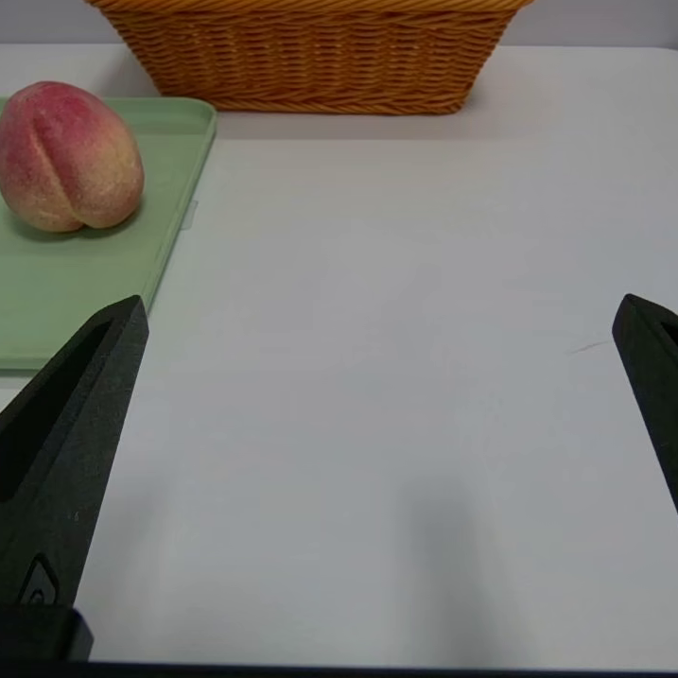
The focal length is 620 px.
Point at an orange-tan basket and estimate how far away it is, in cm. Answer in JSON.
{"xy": [297, 55], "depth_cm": 41.5}
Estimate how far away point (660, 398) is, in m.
0.100
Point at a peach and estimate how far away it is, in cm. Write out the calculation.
Location: (66, 151)
Edge pixels: (58, 82), (74, 230)
Apparent span = √((74 - 58)² + (230 - 82)²) = 149 px
Actual span ≈ 7.1 cm
Depth = focal length × actual span / apparent span = 620 × 7.1 / 149 = 29.5 cm
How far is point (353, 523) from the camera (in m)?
0.208
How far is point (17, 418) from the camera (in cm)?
8.4
